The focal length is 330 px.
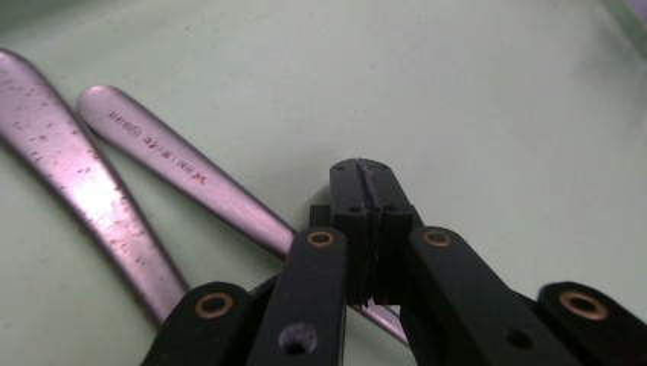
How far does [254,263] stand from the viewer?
0.305 ft

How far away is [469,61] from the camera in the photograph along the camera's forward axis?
0.160 metres

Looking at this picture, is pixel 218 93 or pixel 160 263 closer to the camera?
pixel 160 263

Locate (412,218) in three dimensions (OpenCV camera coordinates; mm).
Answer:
(21, 8, 76)

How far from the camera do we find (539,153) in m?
0.164

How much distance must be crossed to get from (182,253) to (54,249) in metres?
0.028

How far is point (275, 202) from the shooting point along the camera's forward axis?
0.101m

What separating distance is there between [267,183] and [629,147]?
234mm

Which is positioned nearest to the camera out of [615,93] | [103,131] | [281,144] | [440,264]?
[440,264]

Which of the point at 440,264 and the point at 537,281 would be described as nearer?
the point at 440,264

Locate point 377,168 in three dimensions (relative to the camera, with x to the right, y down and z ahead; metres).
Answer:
(0.016, -0.004, 0.096)

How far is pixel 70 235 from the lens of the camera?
0.255 ft

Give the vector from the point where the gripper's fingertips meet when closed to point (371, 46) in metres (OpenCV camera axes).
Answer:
(0.010, -0.062, 0.023)

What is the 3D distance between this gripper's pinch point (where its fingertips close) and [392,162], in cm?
2.4

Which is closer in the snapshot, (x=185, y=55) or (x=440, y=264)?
(x=440, y=264)

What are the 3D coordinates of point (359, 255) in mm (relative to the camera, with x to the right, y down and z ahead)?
(9, 17, 76)

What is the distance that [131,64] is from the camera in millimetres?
94

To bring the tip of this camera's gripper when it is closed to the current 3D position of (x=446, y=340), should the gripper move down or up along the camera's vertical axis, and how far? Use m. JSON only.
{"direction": "down", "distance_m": 0.021}

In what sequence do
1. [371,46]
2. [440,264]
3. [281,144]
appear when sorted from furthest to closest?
1. [371,46]
2. [281,144]
3. [440,264]

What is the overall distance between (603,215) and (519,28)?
113mm

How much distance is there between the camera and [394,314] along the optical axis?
97 mm

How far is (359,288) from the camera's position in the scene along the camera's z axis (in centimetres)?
7.7

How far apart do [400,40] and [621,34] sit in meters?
0.219

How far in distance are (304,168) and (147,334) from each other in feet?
0.203

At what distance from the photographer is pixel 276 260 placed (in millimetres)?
96

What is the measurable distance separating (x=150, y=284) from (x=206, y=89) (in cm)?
5.8

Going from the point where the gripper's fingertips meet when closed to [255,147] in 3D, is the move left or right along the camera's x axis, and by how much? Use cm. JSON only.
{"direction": "left", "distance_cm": 3.1}
